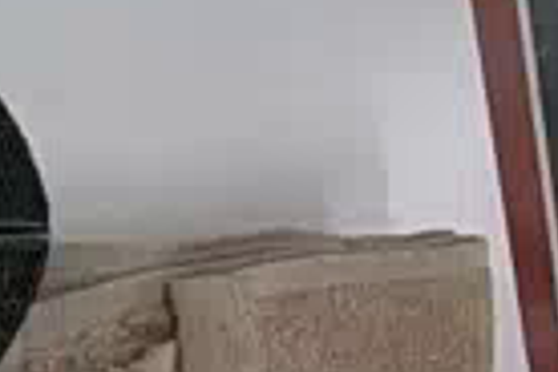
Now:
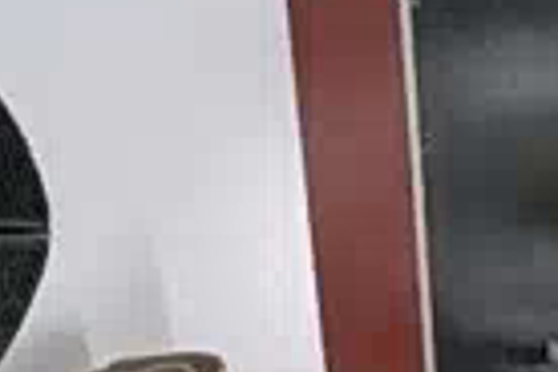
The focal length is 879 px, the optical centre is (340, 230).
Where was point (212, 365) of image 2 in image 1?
[425, 242]
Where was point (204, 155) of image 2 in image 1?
[373, 19]
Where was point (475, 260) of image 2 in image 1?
out of view
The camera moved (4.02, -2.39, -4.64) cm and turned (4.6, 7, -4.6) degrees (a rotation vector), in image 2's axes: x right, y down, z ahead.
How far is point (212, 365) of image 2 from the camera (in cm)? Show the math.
In image 1: (425, 242)
Lens distortion: small
Corrected for the turn = (425, 242) rotated by (-4.6, -7, 4.6) degrees = (313, 315)
Shift in x = 313 - 212 = 101 px
Pixels from centre = 313 - 340 = -27 px
Depth = (focal length * move right - pixels from centre * move ahead) / shift = (879 * 4.02 - (-27) * (-4.64)) / 101 = (3533.58 - 125.28) / 101 = 3408.3 / 101 = 33.7 cm
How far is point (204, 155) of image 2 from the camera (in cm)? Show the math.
In image 1: (373, 19)
Lens distortion: small
Corrected for the turn = (373, 19) rotated by (-4.6, -7, 4.6) degrees = (280, 91)
Shift in x = 280 - 204 = 76 px
Pixels from centre = 280 - 340 = -60 px
Depth = (focal length * move right - pixels from centre * move ahead) / shift = (879 * 4.02 - (-60) * (-4.64)) / 76 = (3533.58 - 278.4) / 76 = 3255.18 / 76 = 42.8 cm
